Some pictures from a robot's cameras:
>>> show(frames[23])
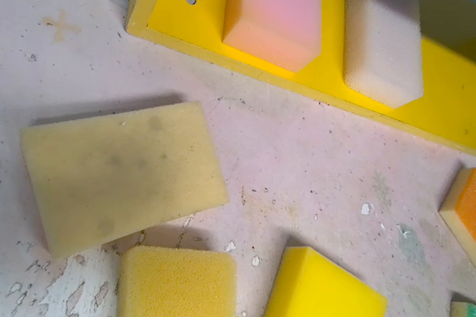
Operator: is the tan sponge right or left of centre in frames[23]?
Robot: left
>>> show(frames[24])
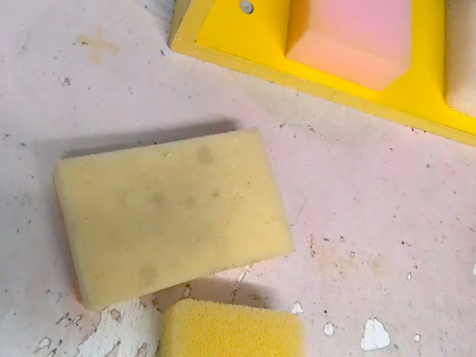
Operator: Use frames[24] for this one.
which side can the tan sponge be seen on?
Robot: left
